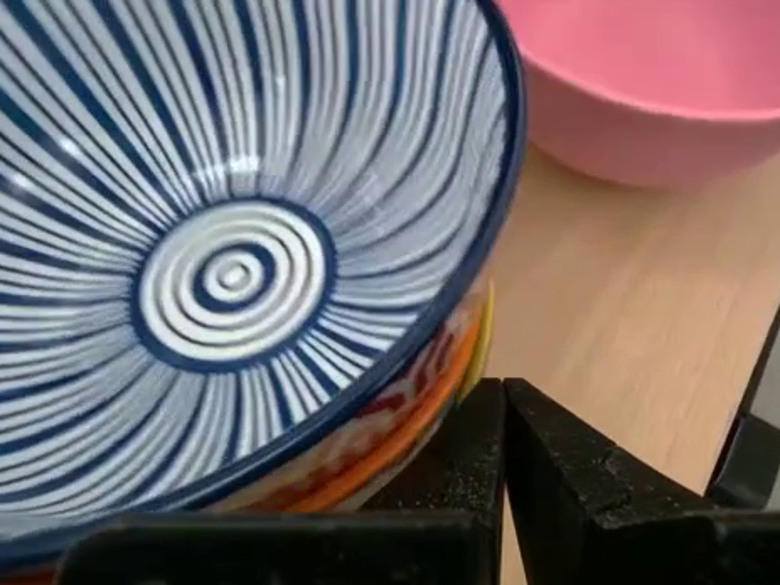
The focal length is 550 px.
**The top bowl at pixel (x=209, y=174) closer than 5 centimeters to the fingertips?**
No

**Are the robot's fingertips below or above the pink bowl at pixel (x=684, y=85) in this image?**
Below

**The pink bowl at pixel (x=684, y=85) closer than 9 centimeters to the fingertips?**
No

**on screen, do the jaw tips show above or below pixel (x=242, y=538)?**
Above

